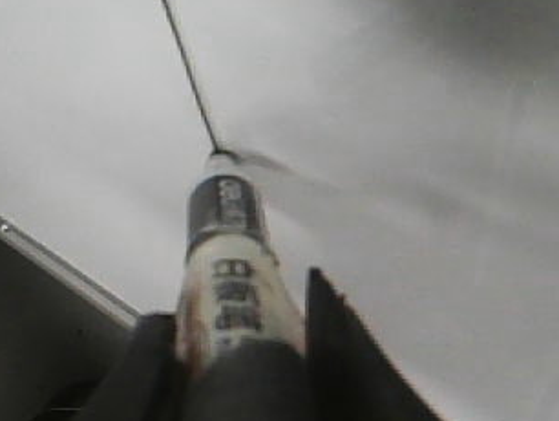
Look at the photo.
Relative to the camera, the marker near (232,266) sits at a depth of 0.13 m.
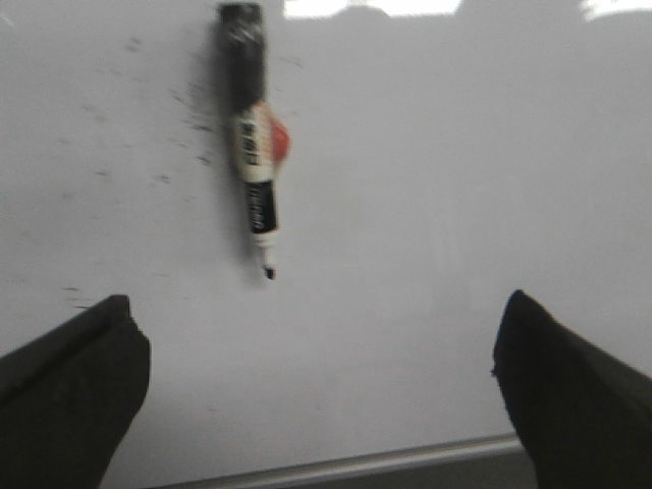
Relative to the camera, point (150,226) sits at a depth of 0.27 m.
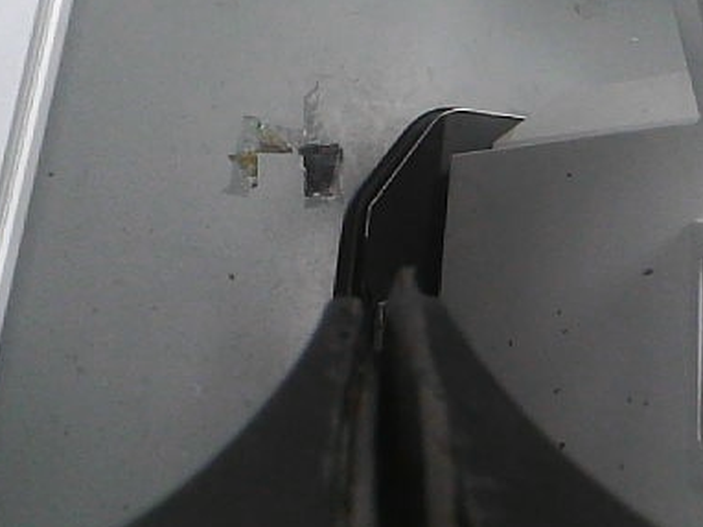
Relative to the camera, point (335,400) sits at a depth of 0.08 m.
